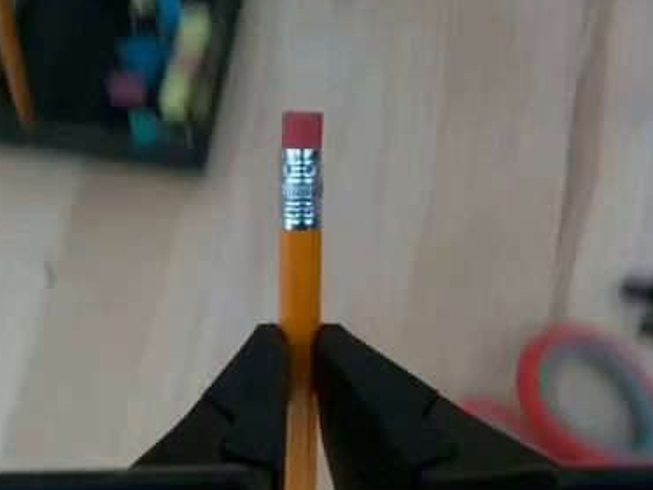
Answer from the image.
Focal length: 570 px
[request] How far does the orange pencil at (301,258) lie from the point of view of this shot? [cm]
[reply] Its depth is about 10.4 cm.
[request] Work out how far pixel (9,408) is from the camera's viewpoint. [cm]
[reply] About 20.2 cm from the camera.
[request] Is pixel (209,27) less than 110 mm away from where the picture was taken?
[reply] Nope.
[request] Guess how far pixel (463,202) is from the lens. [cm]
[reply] It's about 21.5 cm away.
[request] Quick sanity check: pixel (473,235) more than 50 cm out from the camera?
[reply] Nope.
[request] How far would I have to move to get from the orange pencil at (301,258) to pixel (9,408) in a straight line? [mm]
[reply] That's roughly 164 mm.
